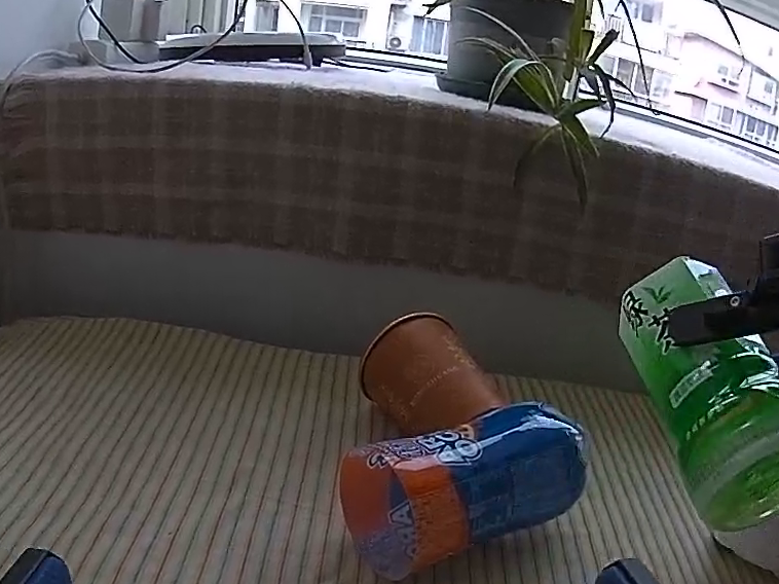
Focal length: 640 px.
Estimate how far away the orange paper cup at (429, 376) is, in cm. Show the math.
Physical size ≈ 6.1 cm
Endpoints: (383, 411), (465, 350)
Size in the image = √((465 − 383)² + (411 − 350)²) = 102 px
Distance from the camera = focal length × physical size ÷ size in the image = 640 × 6.1 ÷ 102 = 38.3 cm
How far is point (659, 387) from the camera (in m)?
0.273
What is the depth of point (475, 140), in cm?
44.3
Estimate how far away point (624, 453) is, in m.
0.409
